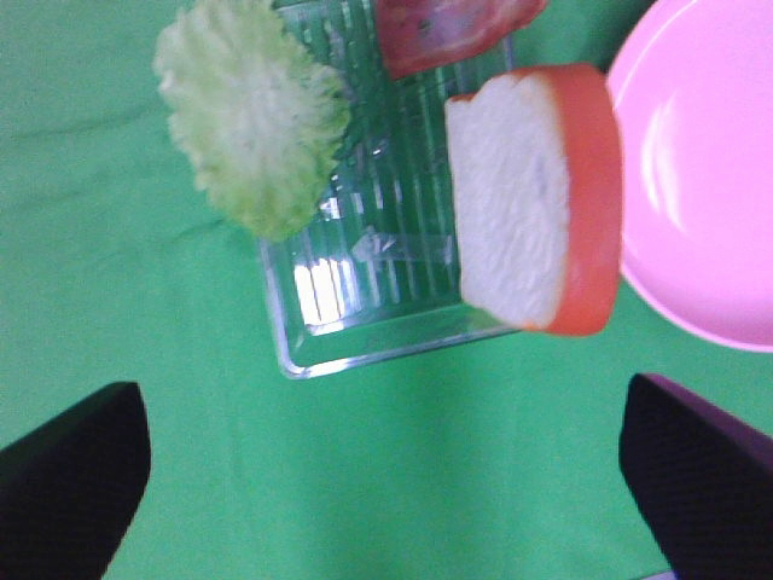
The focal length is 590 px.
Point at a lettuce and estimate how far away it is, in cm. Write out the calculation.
Location: (259, 120)
Edge pixels: (169, 26), (324, 189)
Apparent size = sqrt((324 - 169)^2 + (189 - 26)^2) = 225 px
True size: about 11.1 cm
Distance from the camera = focal length * true size / apparent size = 590 * 11.1 / 225 = 29.1 cm
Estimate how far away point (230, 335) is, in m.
0.336
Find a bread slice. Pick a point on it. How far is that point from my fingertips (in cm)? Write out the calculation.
Where the fingertips would meet: pixel (383, 420), depth: about 12.1 cm
Bread slice: pixel (533, 139), depth: about 20.6 cm
Ahead = object depth - fingertip depth = 20.6 - 12.1 = 8.5 cm
Right of the fingertips: about 5.1 cm
Down from the fingertips: about -7.4 cm
Total distance = sqrt(ahead^2 + right^2 + down^2) = sqrt(8.5^2 + 5.1^2 + (-7.4)^2) = 12.4 cm
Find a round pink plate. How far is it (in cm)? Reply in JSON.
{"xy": [691, 75], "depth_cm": 31.8}
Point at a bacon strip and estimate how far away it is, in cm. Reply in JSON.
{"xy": [423, 33], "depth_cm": 31.4}
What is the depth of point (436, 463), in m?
0.351
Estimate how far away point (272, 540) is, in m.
0.354
